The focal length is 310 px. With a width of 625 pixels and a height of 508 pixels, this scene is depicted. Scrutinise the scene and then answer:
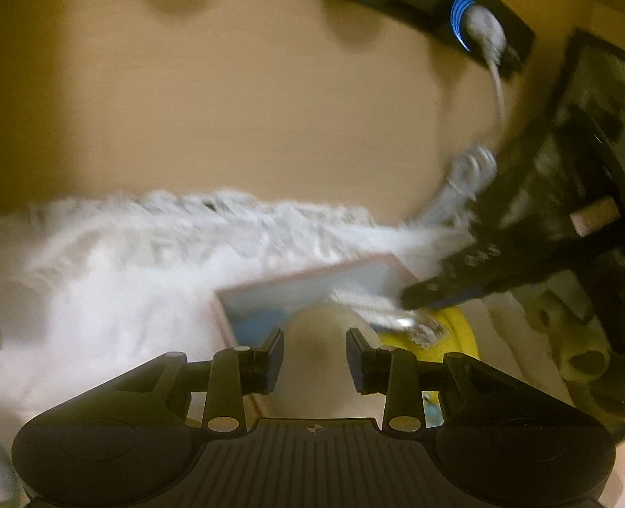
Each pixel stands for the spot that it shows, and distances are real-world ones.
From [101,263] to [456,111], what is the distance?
1.309ft

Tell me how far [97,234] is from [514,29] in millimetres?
464

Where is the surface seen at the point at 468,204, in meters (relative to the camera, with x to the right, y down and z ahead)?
(0.231, -0.074, 0.418)

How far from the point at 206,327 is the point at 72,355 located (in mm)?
128

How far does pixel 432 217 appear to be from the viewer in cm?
39.1

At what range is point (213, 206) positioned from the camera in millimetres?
282

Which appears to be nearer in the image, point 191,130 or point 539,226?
point 539,226

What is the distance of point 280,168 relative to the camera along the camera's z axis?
11.59 inches

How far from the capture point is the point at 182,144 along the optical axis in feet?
0.780

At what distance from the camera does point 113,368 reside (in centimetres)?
20.3

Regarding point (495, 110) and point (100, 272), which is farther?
point (495, 110)

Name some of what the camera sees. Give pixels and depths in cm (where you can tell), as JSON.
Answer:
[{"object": "bare wooden tabletop", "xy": [230, 124], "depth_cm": 24.3}, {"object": "white plug", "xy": [482, 29], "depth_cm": 19.1}, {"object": "white fringed cloth", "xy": [120, 276], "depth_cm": 21.5}, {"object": "coiled white cable", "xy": [461, 182]}, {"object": "yellow packet", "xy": [452, 334], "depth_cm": 22.2}, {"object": "pink-rimmed open box", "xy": [309, 276], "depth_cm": 27.6}]

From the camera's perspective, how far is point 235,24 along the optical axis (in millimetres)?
184

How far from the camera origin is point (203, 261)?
0.258 metres

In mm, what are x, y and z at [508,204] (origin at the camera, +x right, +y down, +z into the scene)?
(255, -65, 343)

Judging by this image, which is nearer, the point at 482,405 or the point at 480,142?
the point at 482,405

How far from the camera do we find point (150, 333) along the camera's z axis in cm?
23.2

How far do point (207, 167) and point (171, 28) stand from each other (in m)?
0.131
